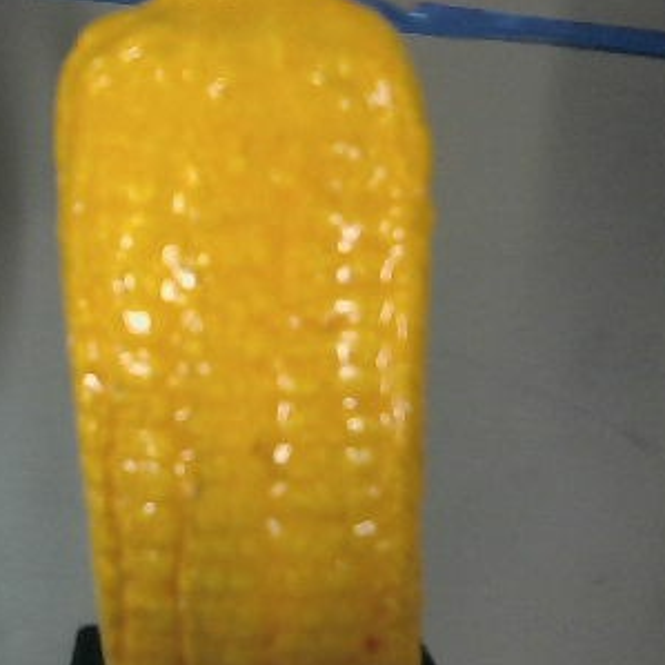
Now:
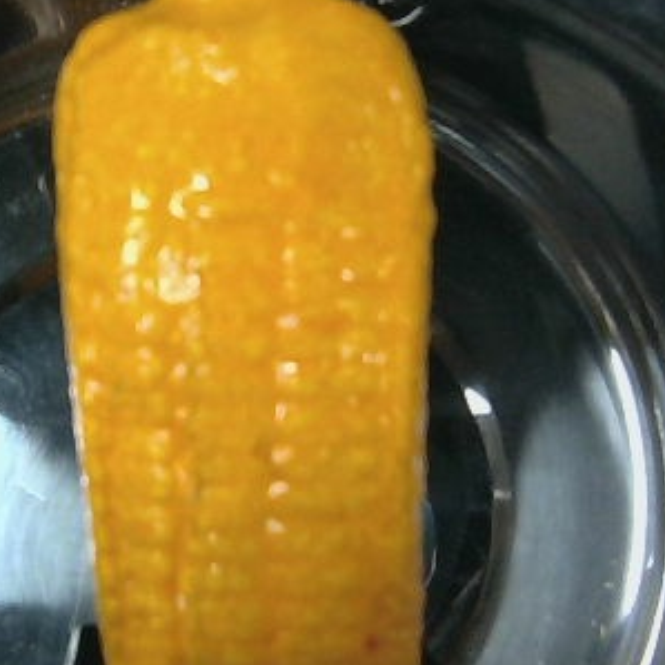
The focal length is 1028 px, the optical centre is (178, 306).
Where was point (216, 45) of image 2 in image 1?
moved
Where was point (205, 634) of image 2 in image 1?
moved
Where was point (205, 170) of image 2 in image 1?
moved
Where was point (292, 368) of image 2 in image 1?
moved
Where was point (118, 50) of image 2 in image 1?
moved
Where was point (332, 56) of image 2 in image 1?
moved
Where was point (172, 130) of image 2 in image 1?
moved
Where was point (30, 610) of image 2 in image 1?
out of view
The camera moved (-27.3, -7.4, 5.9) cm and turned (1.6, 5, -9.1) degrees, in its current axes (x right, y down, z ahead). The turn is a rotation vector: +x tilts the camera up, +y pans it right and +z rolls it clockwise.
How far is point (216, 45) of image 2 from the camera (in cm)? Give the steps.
In image 1: it moved, so can't triangulate
Estimated depth ≈ 11.0 cm
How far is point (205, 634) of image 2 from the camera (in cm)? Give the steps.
In image 1: it moved, so can't triangulate
Estimated depth ≈ 11.3 cm
